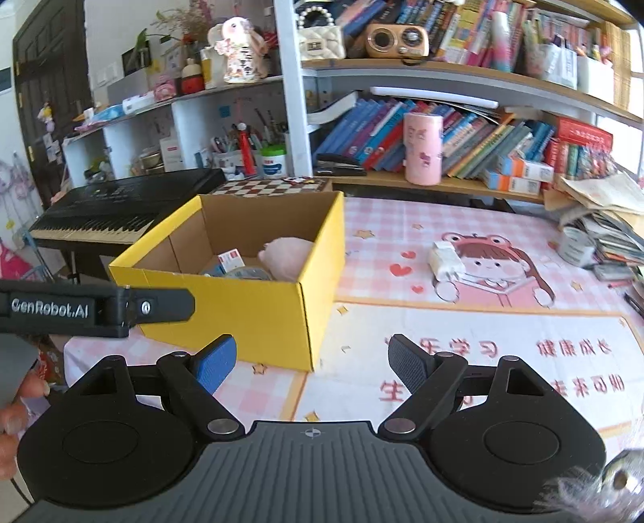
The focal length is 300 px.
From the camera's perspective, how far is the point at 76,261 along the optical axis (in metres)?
1.093

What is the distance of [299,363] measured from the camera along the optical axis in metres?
0.298

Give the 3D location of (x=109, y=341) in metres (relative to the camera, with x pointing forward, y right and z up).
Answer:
(0.353, -0.292, -0.107)

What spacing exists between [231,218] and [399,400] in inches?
14.33

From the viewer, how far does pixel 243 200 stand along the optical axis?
44.7 cm

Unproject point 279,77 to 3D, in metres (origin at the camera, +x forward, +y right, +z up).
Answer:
(0.644, -0.080, 0.479)

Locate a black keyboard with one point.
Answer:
[105, 213]

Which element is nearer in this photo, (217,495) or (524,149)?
(217,495)

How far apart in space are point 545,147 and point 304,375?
2.563 feet

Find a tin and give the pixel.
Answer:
[575,246]

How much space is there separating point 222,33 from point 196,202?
1.409ft

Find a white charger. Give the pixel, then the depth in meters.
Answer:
(444, 259), 0.409 meters

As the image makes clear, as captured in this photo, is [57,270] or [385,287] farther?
[57,270]

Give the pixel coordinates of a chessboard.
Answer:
[270, 187]

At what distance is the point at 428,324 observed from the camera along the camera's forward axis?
0.344 meters

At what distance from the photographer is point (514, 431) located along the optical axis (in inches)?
1.83

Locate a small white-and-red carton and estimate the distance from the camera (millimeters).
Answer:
[232, 259], 434 millimeters

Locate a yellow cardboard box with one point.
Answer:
[249,305]

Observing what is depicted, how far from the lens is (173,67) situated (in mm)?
832

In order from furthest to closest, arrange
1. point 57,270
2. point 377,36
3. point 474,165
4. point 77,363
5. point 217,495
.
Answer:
1. point 57,270
2. point 474,165
3. point 377,36
4. point 77,363
5. point 217,495

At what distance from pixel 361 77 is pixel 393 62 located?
0.255 metres

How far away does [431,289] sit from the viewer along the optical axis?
15.64 inches

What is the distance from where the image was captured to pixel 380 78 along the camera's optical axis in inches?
27.41
